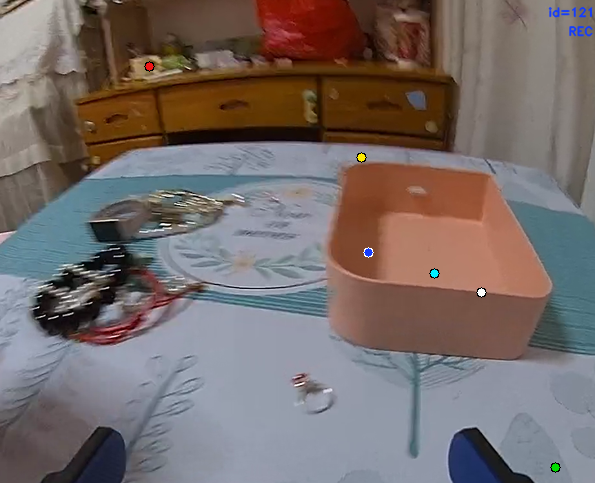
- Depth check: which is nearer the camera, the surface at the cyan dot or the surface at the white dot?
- the surface at the white dot
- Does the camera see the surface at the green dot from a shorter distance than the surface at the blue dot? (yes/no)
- yes
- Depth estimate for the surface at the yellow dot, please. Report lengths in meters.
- 0.505 m
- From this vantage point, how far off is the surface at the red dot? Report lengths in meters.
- 1.184 m
